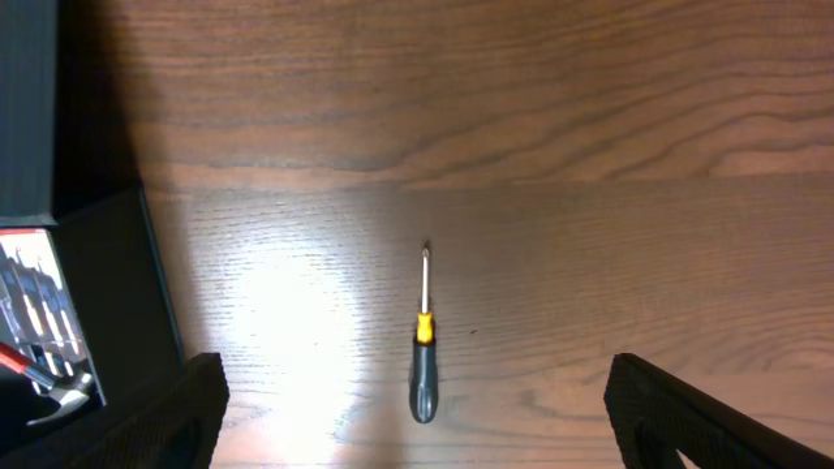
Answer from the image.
Query: tcp to the hammer along the approach axis, how far
(A) 9.1 inches (B) 3.5 inches (C) 14.7 inches (D) 5.7 inches
Result: D
Query: In the wrist view, how should the gripper be shifted to sit in line with the hammer?
(A) left 9.3 inches, down 5.8 inches (B) right 9.3 inches, up 5.8 inches (C) right 9.3 inches, down 5.8 inches (D) left 9.3 inches, up 5.8 inches
Result: A
